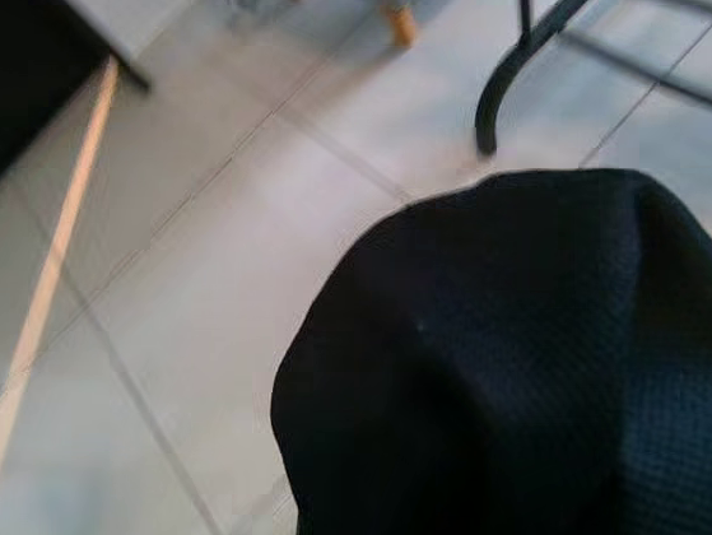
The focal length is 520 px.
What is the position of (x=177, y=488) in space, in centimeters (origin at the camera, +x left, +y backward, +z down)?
(30.3, -88.9, 37.6)

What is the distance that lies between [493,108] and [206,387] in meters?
0.670

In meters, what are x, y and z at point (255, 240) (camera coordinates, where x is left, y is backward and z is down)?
(0.192, -0.997, -0.052)

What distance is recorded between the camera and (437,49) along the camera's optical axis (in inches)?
39.31

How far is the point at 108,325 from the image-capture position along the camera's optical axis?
3.468ft

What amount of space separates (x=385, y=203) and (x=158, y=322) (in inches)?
19.53

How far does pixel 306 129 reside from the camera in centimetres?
104.5

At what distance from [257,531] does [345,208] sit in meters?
0.556

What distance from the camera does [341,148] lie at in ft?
3.283

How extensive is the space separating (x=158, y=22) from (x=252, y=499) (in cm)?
107.6

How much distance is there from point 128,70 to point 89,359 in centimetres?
70.8

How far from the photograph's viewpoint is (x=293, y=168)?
1024 mm

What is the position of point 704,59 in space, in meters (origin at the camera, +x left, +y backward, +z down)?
(-0.534, -0.798, -0.318)

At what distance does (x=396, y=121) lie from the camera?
977mm

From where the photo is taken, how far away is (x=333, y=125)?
1026 millimetres

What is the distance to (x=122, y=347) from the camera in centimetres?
102.6

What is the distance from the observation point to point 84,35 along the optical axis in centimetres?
119.1

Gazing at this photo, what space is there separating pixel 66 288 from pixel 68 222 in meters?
0.170
